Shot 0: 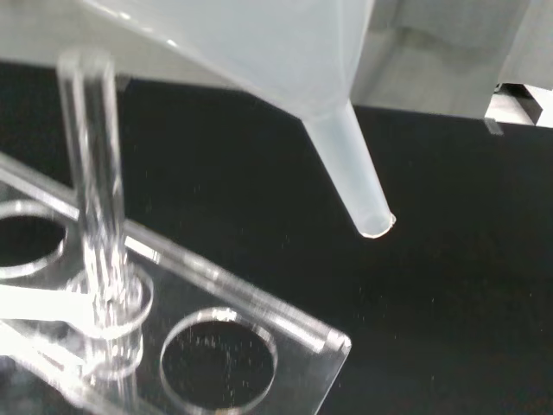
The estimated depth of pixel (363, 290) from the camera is 49.9 centimeters.
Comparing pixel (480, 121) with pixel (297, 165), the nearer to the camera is pixel (297, 165).
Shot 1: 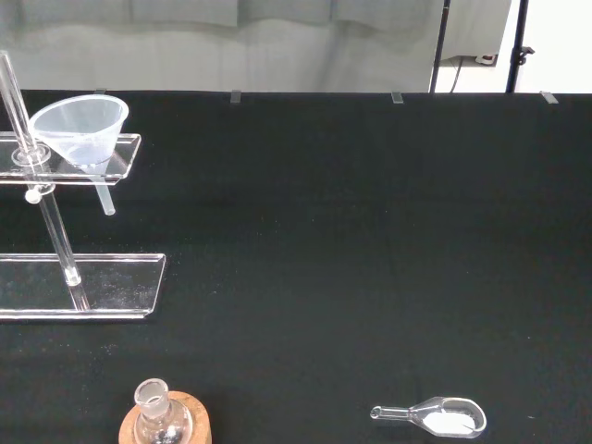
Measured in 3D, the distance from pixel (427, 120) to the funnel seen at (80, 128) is 61.9 centimeters.
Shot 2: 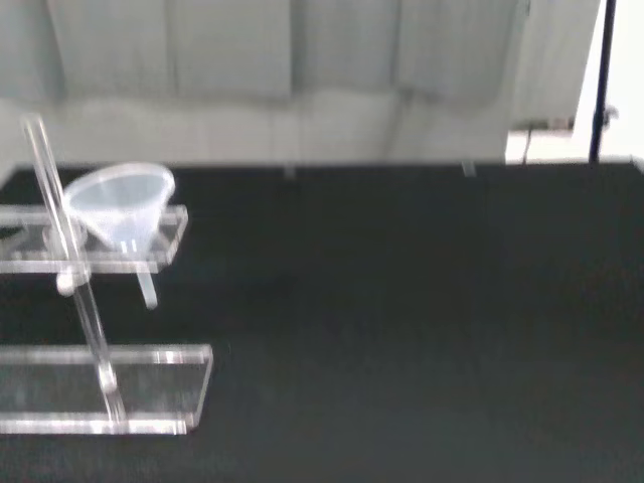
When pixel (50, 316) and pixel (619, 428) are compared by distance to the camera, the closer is pixel (619, 428).
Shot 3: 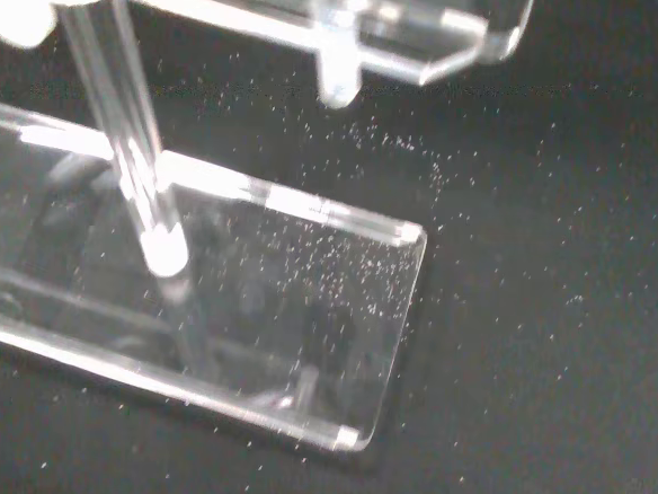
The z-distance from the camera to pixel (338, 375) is 26.8 centimeters.
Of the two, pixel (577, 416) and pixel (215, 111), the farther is pixel (215, 111).
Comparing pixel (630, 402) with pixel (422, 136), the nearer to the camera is pixel (630, 402).
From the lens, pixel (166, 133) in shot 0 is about 66.8 centimeters away.
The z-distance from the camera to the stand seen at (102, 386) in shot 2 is 63.2 centimeters.
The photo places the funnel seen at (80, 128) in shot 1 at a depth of 56.1 centimeters.
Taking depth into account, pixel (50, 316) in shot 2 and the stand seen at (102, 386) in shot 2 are 16.0 centimeters apart.
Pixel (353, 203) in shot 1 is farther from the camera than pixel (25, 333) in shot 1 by 18.4 centimeters.
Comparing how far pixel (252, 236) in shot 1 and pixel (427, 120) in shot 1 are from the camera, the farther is pixel (427, 120) in shot 1.
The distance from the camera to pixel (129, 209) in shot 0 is 54.9 centimeters.
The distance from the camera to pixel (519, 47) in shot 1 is 135.0 centimeters.
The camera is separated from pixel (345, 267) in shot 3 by 29.1 centimeters.
